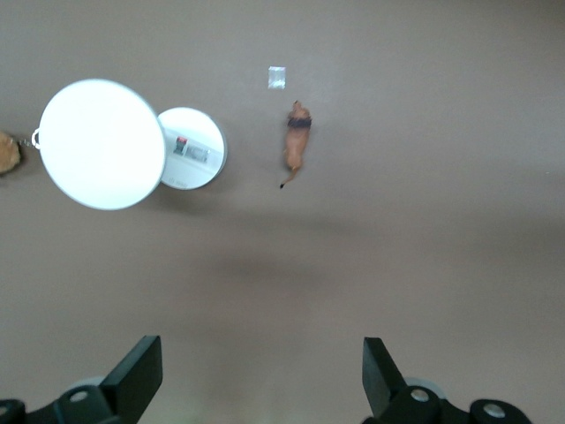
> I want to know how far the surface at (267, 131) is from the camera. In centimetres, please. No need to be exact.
53 centimetres.
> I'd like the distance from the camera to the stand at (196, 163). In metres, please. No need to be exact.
0.51 metres.
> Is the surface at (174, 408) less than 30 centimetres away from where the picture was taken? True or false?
False.
